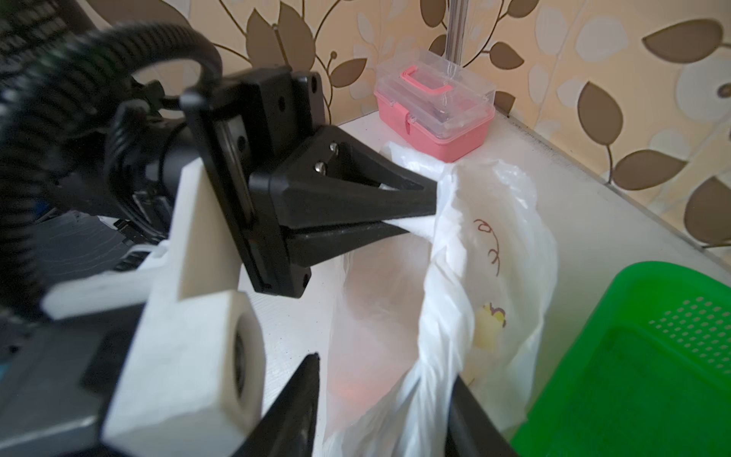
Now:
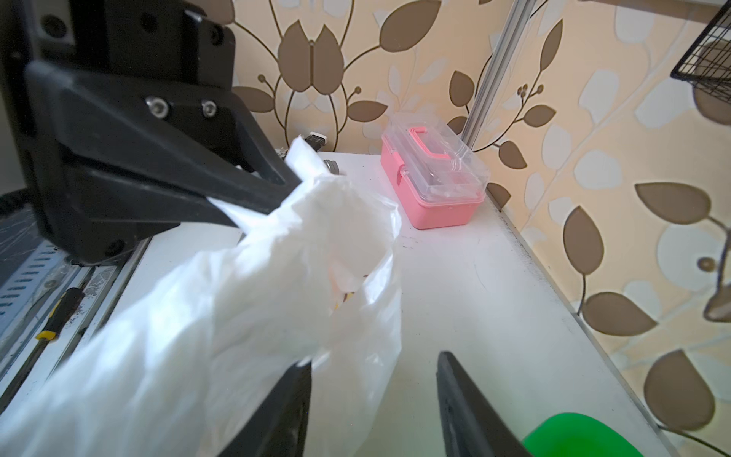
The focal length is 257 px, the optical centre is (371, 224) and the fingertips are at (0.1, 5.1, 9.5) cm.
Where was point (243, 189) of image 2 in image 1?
[410, 205]
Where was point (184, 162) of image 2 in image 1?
[367, 204]
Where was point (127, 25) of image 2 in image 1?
[275, 115]
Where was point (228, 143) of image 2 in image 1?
[348, 169]
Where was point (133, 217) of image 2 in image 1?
[331, 256]
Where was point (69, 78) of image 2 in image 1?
[284, 179]
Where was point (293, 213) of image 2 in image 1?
[455, 210]
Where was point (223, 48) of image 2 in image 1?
[317, 92]
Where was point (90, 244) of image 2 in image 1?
[298, 284]
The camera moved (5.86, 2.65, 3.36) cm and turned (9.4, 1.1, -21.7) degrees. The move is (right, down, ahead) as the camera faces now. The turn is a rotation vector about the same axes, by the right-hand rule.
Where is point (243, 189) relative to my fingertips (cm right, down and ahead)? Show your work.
Same point in image 1: (410, 205)
Lens distortion: small
Without the rotation = (410, 205) rotated by (-9.4, -1.1, 21.7) degrees = (402, 261)
Disparity in x = 402 − 243 = 159 px
Pixels from centre = 402 − 371 = 31 px
Depth = (focal length × move right − pixels from centre × move ahead) ÷ disparity = (257 × 5.86 − 31 × 3.36) ÷ 159 = (1506.02 − 104.16) ÷ 159 = 1401.86 ÷ 159 = 8.8 cm
Right of the camera = (x − centre x) × depth ÷ focal length = (243 − 371) × 8.8 ÷ 257 = -4.4 cm
Down from the camera = (y − centre y) × depth ÷ focal length = (189 − 224) × 8.8 ÷ 257 = -1.2 cm
From the fingertips = (right, down, depth) − fingertips = (-4.4, -1.2, 8.8) − (0.1, 5.1, 9.5) = (-4.5, -6.3, -0.7) cm
Is that point where the fingertips would close? no
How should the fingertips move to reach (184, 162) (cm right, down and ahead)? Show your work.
Same point in image 1: (367, 204)
Lens distortion: small
Without the rotation = (367, 204) rotated by (-9.4, -1.1, 21.7) degrees = (362, 244)
Disparity in x = 362 − 184 = 178 px
Pixels from centre = 362 − 371 = -9 px
Depth = (focal length × move right − pixels from centre × move ahead) ÷ disparity = (257 × 5.86 − (-9) × 3.36) ÷ 178 = (1506.02 − (-30.24)) ÷ 178 = 1536.26 ÷ 178 = 8.6 cm
Right of the camera ≈ -6.4 cm
Down from the camera ≈ -1.9 cm
From the fingertips = (right, down, depth) − fingertips = (-6.4, -1.9, 8.6) − (0.1, 5.1, 9.5) = (-6.5, -7.0, -0.9) cm
Is that point where the fingertips would close? no
